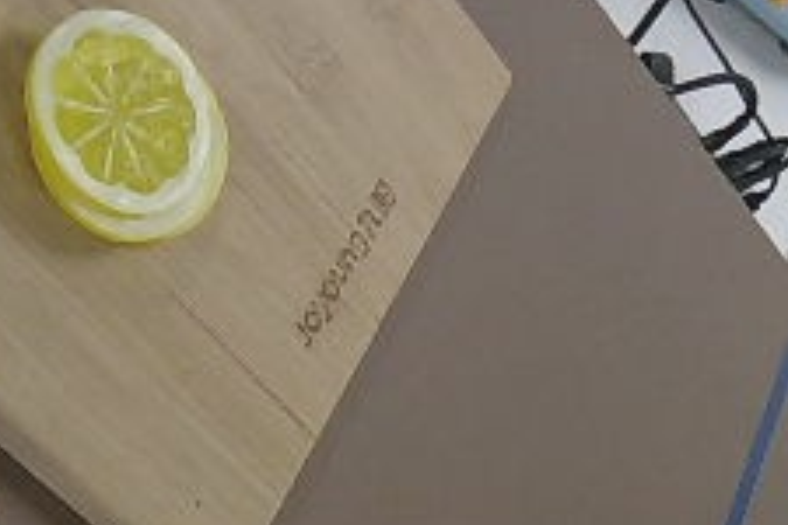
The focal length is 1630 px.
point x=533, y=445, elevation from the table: 0 centimetres
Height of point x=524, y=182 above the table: 0 centimetres
